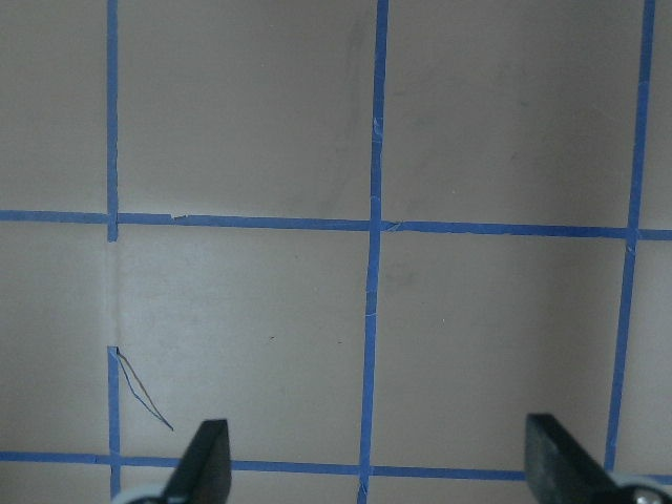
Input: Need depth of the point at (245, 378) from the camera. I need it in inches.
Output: 18.6 inches
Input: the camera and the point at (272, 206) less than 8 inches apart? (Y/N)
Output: N
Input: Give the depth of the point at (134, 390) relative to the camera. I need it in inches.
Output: 18.7 inches
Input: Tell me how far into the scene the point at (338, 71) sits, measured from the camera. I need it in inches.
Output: 17.4 inches
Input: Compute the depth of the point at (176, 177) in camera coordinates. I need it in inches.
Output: 17.8 inches
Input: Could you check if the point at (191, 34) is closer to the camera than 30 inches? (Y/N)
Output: Y
